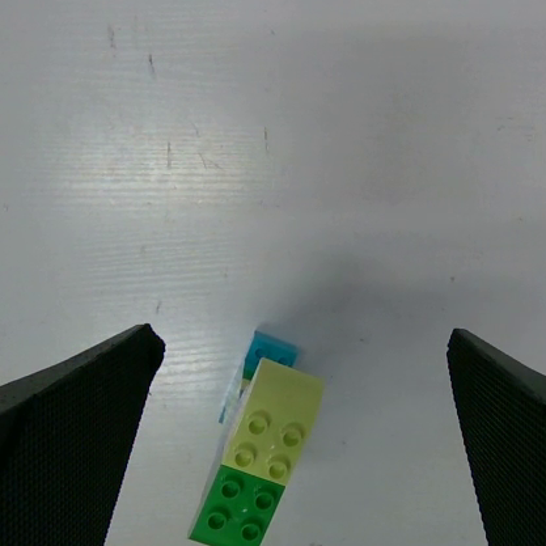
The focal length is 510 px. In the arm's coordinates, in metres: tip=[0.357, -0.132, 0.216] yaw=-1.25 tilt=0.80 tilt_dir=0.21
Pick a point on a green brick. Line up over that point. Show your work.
Green brick: at (241, 500)
Spot straight below the gripper: (282, 275)
Error right in the image: about -0.022 m
Error up in the image: about -0.091 m
Image right, in the arm's axes = (cos(yaw), sin(yaw)) = (cos(-1.25), sin(-1.25)) = (0.315, -0.949)
Image up, in the arm's axes = (-sin(yaw), cos(yaw)) = (0.949, 0.315)
Move = error right * image right + error up * image up = -0.022 * (0.315, -0.949) + (-0.091) * (0.949, 0.315) = (-0.093, -0.008) m
New position = tip + move = (0.357, -0.132) + (-0.093, -0.008) = (0.264, -0.140) m
Length of the move = sqrt((-0.093)^2 + (-0.008)^2) = 0.093 m
Lined up already (within 0.02 m)? 0.093 >= 0.02, so no
